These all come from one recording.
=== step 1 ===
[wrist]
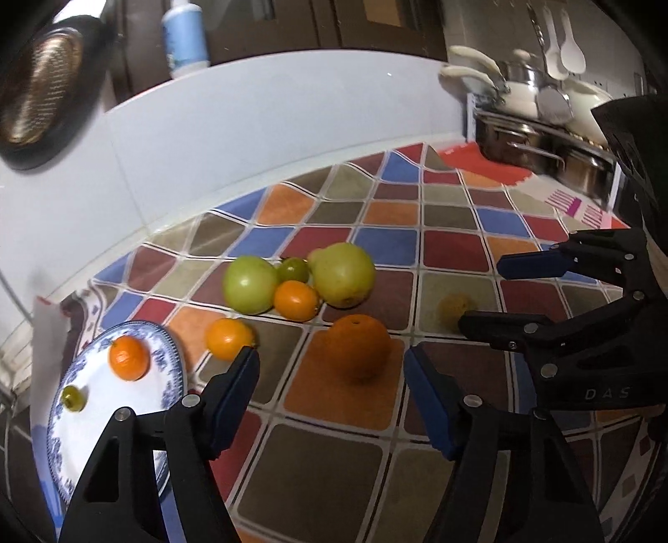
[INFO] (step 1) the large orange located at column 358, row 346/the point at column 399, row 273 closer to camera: the large orange located at column 358, row 346
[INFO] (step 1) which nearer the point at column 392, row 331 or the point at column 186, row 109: the point at column 392, row 331
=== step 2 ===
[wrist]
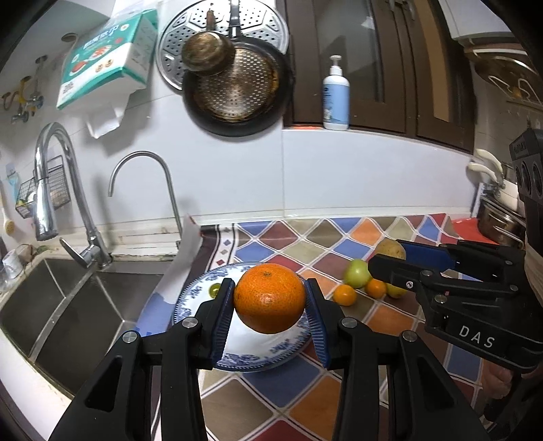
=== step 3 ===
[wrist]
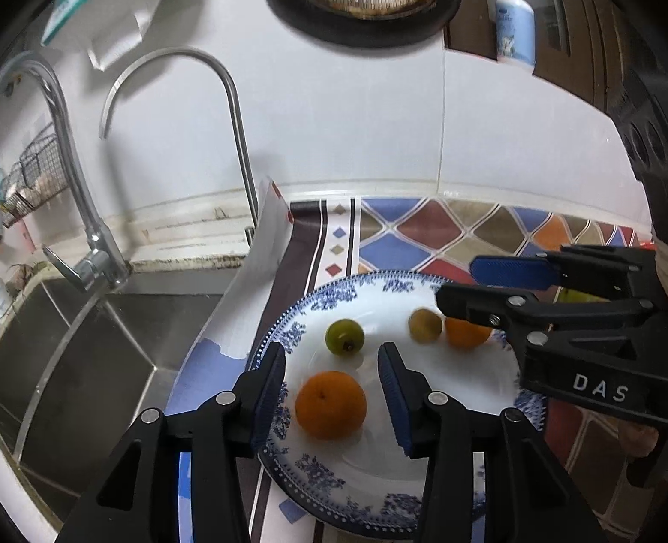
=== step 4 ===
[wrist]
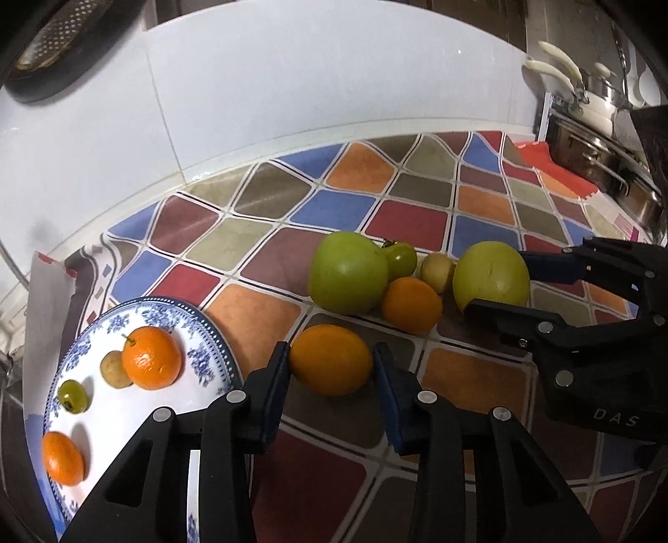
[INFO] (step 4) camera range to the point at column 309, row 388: 112 mm
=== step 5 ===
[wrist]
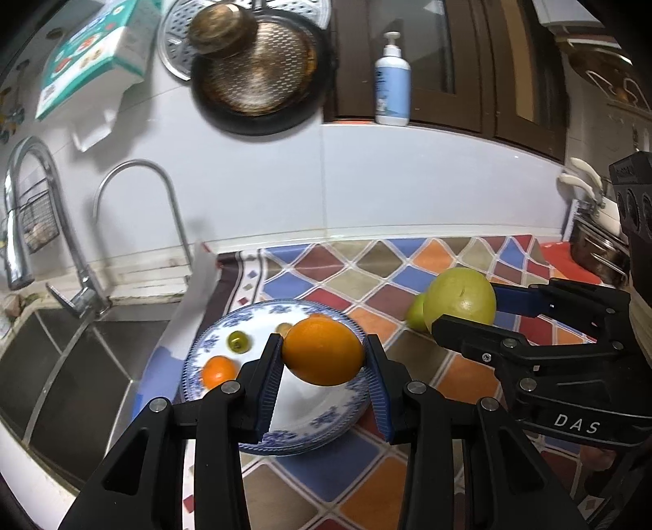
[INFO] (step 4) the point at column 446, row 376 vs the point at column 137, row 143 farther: the point at column 137, row 143
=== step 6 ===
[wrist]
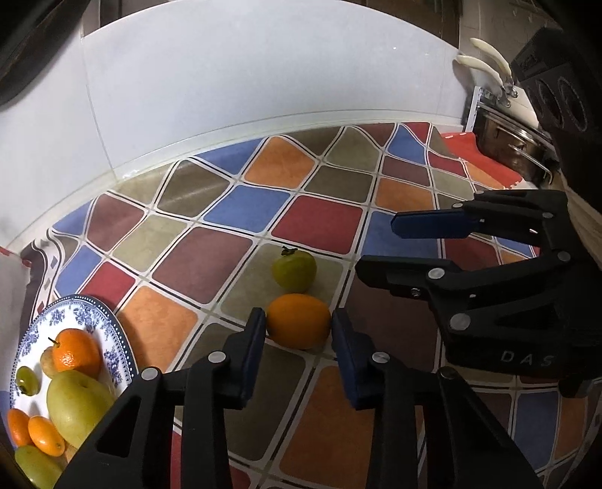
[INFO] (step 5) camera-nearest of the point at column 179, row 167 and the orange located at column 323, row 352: the orange located at column 323, row 352
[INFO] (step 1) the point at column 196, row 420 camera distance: 65 mm
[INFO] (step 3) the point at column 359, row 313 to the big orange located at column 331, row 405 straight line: 103 mm
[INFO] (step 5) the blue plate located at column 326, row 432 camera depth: 187 mm
